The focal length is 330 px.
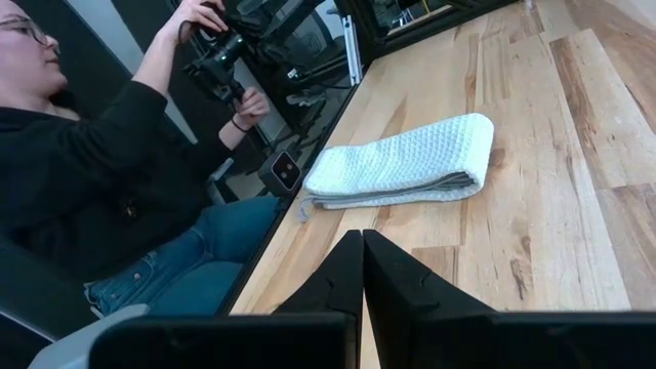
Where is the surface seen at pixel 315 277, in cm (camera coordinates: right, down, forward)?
(-0.3, 2.0, 7.2)

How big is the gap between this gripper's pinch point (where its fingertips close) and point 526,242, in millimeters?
173

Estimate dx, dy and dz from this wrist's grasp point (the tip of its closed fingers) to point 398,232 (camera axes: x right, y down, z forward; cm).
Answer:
(5.0, 2.2, 18.6)

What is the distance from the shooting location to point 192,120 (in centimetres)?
259.2

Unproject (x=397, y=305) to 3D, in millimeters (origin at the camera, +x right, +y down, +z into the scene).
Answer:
(14, 24, 67)

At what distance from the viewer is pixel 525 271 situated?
21.4cm

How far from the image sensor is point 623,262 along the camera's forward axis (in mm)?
189

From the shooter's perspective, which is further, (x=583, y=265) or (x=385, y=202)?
(x=385, y=202)

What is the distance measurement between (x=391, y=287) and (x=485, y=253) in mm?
196

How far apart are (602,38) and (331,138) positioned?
344mm

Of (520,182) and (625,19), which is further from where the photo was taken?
(625,19)

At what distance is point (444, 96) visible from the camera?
43.6 cm

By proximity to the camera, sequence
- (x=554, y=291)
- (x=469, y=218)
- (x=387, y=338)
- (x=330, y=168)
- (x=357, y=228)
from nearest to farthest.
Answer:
(x=387, y=338) < (x=554, y=291) < (x=469, y=218) < (x=357, y=228) < (x=330, y=168)

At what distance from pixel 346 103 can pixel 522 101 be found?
31.0cm

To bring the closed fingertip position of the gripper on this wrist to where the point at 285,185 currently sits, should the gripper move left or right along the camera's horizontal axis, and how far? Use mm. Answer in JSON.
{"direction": "left", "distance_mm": 69}

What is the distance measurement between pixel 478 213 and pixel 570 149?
0.091 m

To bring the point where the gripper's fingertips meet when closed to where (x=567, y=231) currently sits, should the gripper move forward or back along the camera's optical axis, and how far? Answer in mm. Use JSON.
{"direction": "forward", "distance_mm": 110}

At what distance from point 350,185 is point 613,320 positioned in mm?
330

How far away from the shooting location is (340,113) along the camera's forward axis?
1.884 feet

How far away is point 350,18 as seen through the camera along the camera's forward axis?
0.689 meters

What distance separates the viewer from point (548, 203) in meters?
0.241

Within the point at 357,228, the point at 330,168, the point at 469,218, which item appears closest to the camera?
the point at 469,218

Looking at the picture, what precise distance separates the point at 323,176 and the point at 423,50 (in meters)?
0.357

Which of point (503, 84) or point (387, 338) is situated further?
point (503, 84)

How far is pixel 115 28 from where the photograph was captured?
5.586 ft

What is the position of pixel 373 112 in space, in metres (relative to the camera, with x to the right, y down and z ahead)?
(0.066, -0.113, 0.510)

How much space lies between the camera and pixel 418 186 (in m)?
0.309
